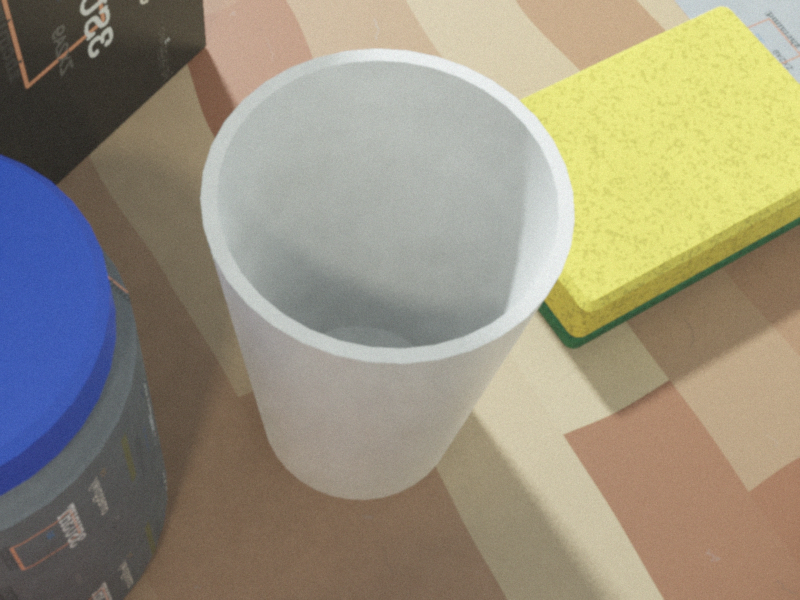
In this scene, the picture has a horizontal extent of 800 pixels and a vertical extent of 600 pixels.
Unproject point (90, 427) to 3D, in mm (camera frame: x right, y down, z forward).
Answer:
(-56, 23, 232)

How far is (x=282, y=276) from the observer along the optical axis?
12.06 inches

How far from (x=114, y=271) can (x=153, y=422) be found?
0.143 ft

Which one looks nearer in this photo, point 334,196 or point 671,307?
point 334,196

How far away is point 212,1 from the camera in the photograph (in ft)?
1.306

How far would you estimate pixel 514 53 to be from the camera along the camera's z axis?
39.8cm

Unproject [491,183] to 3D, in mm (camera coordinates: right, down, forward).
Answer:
(20, -25, 277)

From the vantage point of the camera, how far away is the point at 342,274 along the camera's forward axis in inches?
12.69

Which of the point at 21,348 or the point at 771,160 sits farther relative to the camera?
the point at 771,160

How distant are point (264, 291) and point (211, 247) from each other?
6.2 cm

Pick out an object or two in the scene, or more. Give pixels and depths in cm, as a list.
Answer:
- cup [380,255]: 31.7 cm

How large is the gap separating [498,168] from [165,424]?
0.116m

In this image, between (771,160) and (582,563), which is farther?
(771,160)

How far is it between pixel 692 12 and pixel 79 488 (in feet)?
4.637

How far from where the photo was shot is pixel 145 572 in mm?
310

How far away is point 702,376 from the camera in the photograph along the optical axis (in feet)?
1.145

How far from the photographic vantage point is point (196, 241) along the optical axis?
0.356 metres

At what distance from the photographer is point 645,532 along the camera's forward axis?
32.6cm
